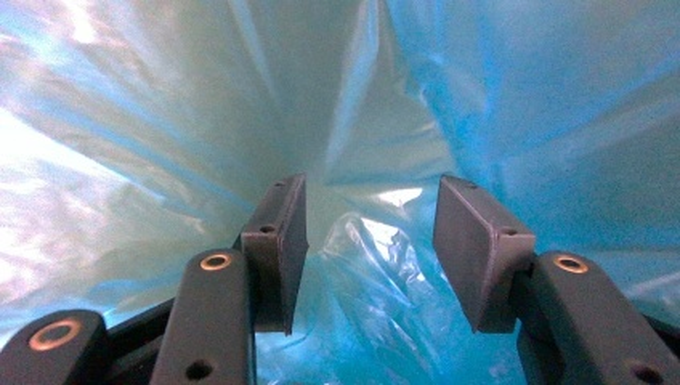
How far is the spot at pixel [281, 206] from the spot at pixel [488, 262]?
a: 3 inches
b: 2 inches
Answer: b
The spot at pixel [124, 361] is how far from the spot at pixel [518, 113]?
a: 19 inches
b: 4 inches
c: 9 inches
Answer: c
Is it the spot at pixel [563, 122] or the spot at pixel [124, 361] that's farther from the camera?
a: the spot at pixel [124, 361]
b: the spot at pixel [563, 122]
Answer: b
How far back from the lens is the spot at pixel [488, 262]? No need to be exact.
Answer: 3 inches.
